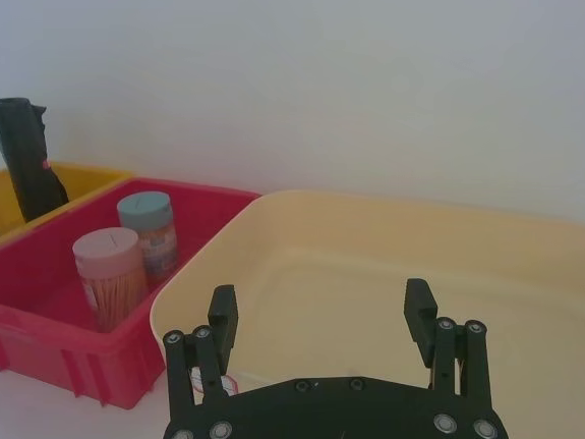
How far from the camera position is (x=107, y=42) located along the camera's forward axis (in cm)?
44.6

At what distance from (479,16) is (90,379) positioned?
0.39 meters

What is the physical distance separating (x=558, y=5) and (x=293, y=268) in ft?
1.04

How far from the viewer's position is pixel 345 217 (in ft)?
1.34

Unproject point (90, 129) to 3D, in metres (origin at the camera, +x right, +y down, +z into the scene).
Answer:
(-0.254, -0.113, 0.507)

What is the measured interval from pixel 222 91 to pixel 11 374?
1.030 ft

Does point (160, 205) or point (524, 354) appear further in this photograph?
point (160, 205)

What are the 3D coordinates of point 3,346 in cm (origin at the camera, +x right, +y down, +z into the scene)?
(-20.5, 9.0, 28.7)

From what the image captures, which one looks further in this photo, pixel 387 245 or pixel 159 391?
pixel 387 245

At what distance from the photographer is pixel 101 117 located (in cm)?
49.4

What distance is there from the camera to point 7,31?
479 millimetres

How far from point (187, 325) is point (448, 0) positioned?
0.32 meters

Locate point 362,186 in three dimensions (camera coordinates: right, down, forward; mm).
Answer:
(75, -34, 422)

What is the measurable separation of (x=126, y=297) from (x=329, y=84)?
0.26 metres

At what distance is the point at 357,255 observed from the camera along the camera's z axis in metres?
0.42

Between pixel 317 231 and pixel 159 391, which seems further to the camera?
pixel 317 231

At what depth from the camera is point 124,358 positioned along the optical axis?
247mm

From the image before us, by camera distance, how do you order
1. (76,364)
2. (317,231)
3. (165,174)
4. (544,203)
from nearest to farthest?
1. (76,364)
2. (544,203)
3. (317,231)
4. (165,174)

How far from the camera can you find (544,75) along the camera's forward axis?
0.31m

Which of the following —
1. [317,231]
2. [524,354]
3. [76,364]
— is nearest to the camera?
[76,364]

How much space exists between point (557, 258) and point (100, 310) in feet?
1.27

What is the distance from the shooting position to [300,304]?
14.70 inches

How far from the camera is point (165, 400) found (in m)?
0.27
